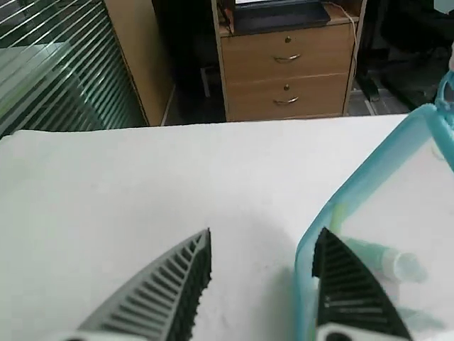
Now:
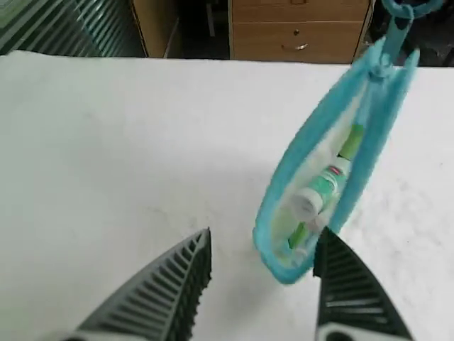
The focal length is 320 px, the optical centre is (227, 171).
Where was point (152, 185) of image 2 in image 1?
[157, 253]
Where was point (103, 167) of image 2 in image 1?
[107, 238]
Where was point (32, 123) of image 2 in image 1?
[38, 198]
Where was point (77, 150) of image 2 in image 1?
[81, 223]
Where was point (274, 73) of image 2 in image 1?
[269, 131]
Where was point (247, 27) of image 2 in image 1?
[240, 87]
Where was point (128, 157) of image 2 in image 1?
[132, 225]
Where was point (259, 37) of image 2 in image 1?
[252, 95]
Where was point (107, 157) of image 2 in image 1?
[111, 227]
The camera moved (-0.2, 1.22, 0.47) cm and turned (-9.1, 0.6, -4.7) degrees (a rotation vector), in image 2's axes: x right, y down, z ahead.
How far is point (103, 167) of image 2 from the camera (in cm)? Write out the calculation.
In image 1: (107, 238)
Lens distortion: small
With the camera's turn undone = (107, 238) rotated by (9.1, -0.6, 4.7) degrees = (102, 176)
Shift in y = 176 - 167 = 9 px, too small to triangulate
Depth ≈ 41.8 cm
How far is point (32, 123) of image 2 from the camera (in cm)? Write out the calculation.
In image 1: (38, 198)
Lens distortion: small
With the camera's turn undone = (38, 198) rotated by (9.1, -0.6, 4.7) degrees = (33, 131)
Shift in y = 131 - 123 = 8 px, too small to triangulate
Depth ≈ 47.7 cm
